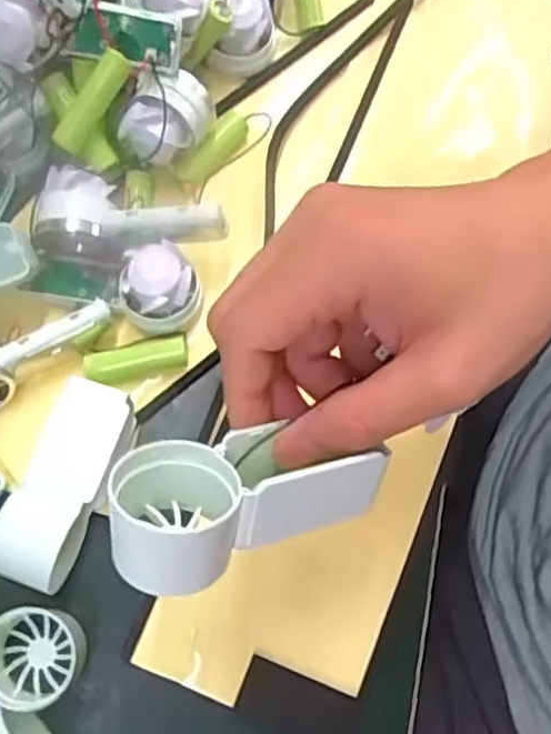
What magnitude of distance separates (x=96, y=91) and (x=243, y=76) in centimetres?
9.7

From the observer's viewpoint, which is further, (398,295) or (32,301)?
(32,301)

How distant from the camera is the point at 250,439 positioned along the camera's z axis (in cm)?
23.7

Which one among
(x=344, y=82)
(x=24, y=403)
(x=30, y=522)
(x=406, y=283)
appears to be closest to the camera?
(x=406, y=283)

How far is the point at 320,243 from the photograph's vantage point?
0.211 m

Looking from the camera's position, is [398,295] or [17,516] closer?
[398,295]

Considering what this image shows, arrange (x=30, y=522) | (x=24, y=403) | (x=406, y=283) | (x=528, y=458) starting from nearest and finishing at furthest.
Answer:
(x=406, y=283) < (x=30, y=522) < (x=24, y=403) < (x=528, y=458)

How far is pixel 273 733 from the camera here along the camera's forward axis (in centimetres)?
32.4

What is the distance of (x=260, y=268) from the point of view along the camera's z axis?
234mm

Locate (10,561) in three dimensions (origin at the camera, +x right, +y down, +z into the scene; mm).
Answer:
(-115, 85, 302)

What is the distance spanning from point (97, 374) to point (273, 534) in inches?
5.70

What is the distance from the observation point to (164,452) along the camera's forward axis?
0.233 metres

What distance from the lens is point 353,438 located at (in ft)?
0.764

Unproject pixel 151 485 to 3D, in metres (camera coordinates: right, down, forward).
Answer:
(-0.044, 0.043, 0.251)

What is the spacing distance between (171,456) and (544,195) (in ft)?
0.481

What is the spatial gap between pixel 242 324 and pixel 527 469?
11.76 inches

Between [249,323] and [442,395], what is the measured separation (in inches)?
2.51

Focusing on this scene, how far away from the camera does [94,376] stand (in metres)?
0.343

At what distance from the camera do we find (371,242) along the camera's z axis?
0.210 metres

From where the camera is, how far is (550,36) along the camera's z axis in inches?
16.72

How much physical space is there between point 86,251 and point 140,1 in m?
0.118

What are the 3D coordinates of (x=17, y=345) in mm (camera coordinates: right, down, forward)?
(-119, -10, 327)

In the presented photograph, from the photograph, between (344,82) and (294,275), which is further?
(344,82)
